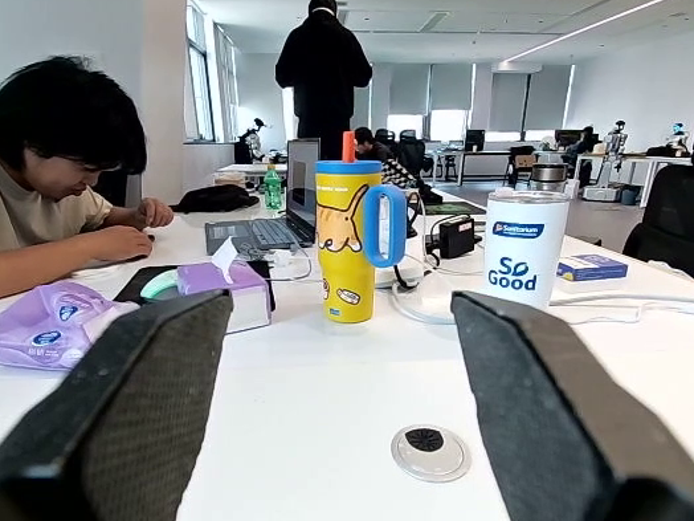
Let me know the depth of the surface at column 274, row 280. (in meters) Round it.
0.71 m

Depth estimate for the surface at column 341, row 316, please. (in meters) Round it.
0.54 m

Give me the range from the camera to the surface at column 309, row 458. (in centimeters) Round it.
30 cm

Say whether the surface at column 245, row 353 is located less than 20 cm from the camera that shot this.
Nope

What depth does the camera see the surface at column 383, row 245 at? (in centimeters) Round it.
50 cm

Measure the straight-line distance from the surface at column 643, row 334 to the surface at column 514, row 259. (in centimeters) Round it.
20 cm

